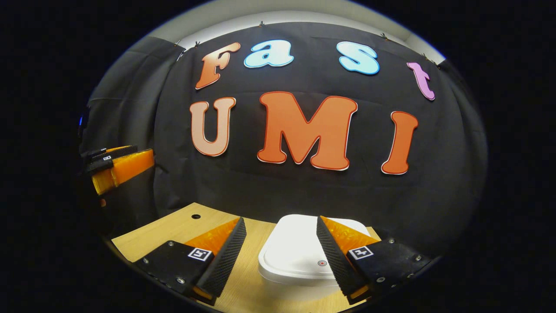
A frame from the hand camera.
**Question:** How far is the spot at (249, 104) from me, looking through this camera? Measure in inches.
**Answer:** 19.2 in.

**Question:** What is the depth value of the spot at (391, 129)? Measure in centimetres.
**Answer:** 39.7 cm.

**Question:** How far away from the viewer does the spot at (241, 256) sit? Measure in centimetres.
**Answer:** 37.6 cm.

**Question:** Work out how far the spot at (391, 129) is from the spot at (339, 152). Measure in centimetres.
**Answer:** 25.0 cm.

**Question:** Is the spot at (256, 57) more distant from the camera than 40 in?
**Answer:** No.

